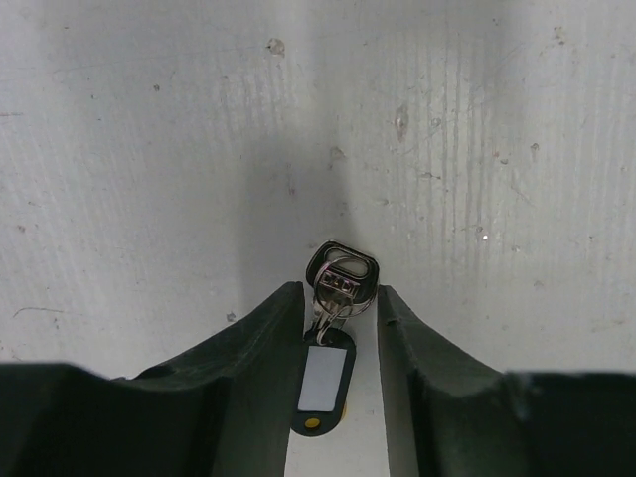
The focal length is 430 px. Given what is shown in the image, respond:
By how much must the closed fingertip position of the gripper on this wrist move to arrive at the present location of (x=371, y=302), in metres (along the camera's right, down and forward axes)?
(0.012, 0.005, 0.008)

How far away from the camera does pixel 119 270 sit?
0.515ft

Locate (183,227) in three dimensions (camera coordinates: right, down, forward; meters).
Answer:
(-0.045, -0.004, 0.151)

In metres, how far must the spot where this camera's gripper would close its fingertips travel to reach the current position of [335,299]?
0.006

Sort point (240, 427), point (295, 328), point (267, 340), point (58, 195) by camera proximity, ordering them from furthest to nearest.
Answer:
1. point (58, 195)
2. point (295, 328)
3. point (267, 340)
4. point (240, 427)

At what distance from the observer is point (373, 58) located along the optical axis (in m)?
0.13

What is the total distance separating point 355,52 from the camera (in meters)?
0.13

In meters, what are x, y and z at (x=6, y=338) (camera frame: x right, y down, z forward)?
(-0.115, 0.037, 0.168)

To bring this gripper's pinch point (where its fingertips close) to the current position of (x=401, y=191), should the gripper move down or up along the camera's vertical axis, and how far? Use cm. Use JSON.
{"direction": "up", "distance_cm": 3.5}

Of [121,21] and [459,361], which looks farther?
[121,21]

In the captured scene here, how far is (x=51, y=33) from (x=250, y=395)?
0.407 feet

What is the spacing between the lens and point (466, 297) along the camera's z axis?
0.16 meters

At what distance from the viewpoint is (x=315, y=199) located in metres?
0.15

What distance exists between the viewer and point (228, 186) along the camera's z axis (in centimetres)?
14.6

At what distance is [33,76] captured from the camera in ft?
0.45

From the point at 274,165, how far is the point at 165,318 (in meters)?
0.07

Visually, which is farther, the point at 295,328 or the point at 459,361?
the point at 295,328

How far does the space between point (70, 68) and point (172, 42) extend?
3.2 centimetres

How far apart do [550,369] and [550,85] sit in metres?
0.11

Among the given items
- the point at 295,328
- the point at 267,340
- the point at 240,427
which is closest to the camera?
the point at 240,427

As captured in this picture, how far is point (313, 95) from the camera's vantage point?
13.5 cm

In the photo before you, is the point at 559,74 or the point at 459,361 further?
the point at 559,74

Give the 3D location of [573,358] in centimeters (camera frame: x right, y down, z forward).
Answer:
(10.3, 4.8, 16.3)

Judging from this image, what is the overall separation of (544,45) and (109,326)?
0.18 metres

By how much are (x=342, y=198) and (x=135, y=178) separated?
0.223ft

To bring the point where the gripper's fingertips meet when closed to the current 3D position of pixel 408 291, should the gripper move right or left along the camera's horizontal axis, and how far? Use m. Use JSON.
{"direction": "right", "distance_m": 0.026}

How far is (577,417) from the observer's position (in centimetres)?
2.9
